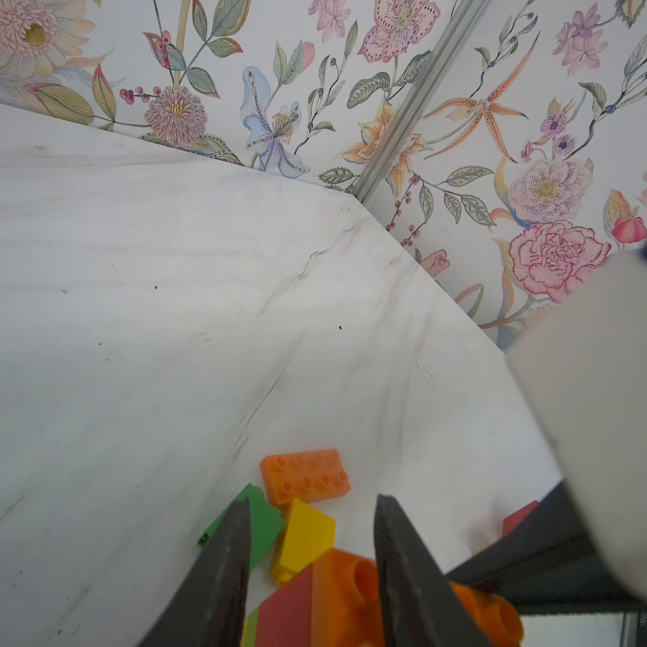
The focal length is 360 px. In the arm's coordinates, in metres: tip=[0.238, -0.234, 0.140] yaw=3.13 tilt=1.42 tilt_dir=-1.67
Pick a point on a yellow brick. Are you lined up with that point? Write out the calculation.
Yellow brick: pixel (305, 540)
Spot straight below the gripper: below the picture
Error right in the picture ≈ 0.060 m
Error up in the picture ≈ 0.053 m
Picture right, in the arm's axes = (cos(yaw), sin(yaw)) = (cos(3.13), sin(3.13)) = (-1.000, 0.012)
Picture up, in the arm's axes = (-sin(yaw), cos(yaw)) = (-0.012, -1.000)
Move = error right × picture right + error up × picture up = 0.060 × (-1.000, 0.012) + 0.053 × (-0.012, -1.000) = (-0.061, -0.052) m
New position = tip + move = (0.238, -0.234) + (-0.061, -0.052) = (0.177, -0.286) m
Distance to move = √((-0.061)² + (-0.052)²) = 0.080 m
Lined up (within 0.02 m)? 0.080 ≥ 0.02, so no
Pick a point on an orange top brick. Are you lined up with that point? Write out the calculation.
Orange top brick: pixel (309, 477)
Spot straight below the gripper: below the picture
Error right in the picture ≈ 0.064 m
Error up in the picture ≈ 0.092 m
Picture right, in the arm's axes = (cos(yaw), sin(yaw)) = (cos(3.13), sin(3.13)) = (-1.000, 0.012)
Picture up, in the arm's axes = (-sin(yaw), cos(yaw)) = (-0.012, -1.000)
Move = error right × picture right + error up × picture up = 0.064 × (-1.000, 0.012) + 0.092 × (-0.012, -1.000) = (-0.065, -0.091) m
New position = tip + move = (0.238, -0.234) + (-0.065, -0.091) = (0.173, -0.325) m
Distance to move = √((-0.065)² + (-0.091)²) = 0.112 m
Lined up (within 0.02 m)? 0.112 ≥ 0.02, so no
